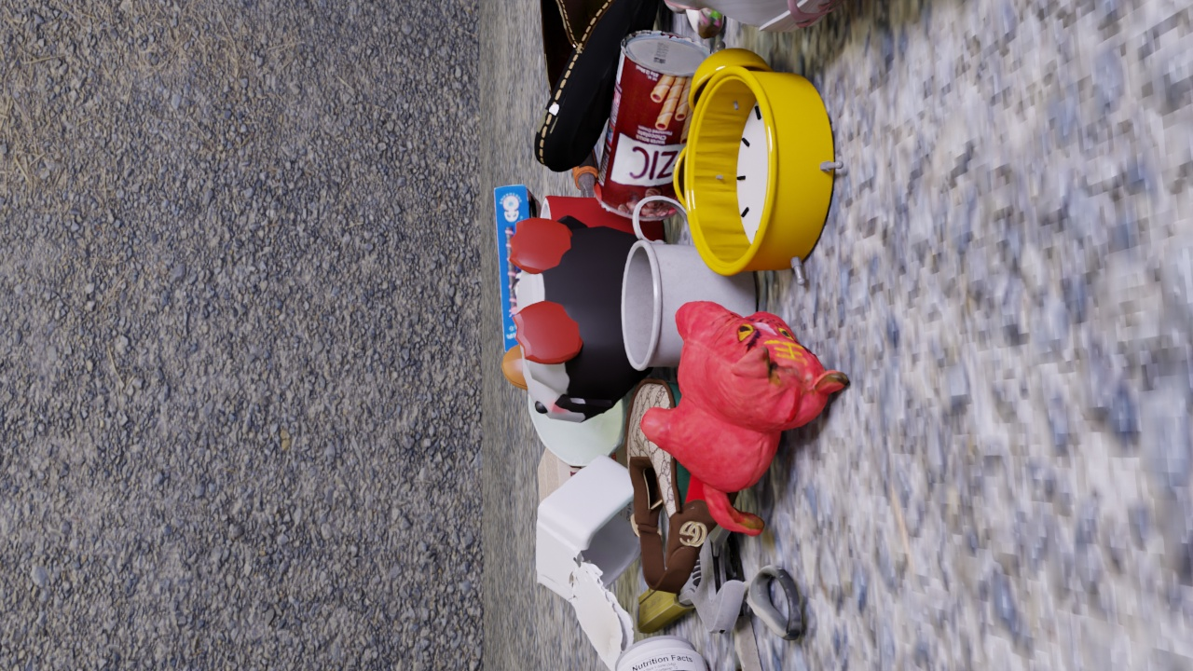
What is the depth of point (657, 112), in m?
0.60
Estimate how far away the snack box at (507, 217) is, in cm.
81.8
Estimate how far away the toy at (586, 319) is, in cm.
68.9
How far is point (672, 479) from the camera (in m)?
0.55
